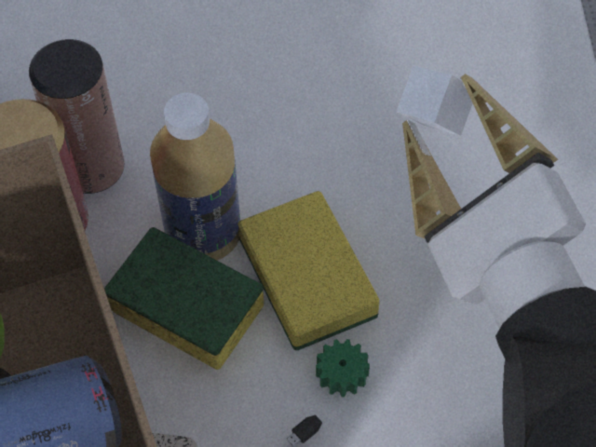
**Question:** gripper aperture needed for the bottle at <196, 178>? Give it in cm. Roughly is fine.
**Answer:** 6 cm

